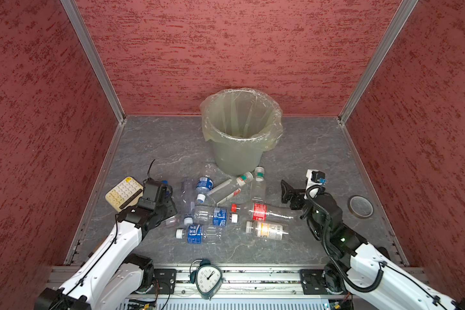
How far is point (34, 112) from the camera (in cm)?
70.2
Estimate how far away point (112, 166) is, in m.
1.051
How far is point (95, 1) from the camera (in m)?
0.838
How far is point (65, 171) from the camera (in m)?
0.845
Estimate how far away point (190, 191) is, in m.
0.940
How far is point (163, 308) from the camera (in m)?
0.715
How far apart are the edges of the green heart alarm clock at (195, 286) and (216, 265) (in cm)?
8.4
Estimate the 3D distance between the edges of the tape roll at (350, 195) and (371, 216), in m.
0.097
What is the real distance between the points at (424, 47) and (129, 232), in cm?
105.9
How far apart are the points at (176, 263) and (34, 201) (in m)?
0.485
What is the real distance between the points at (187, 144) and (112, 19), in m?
0.593
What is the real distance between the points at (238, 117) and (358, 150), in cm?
63.5
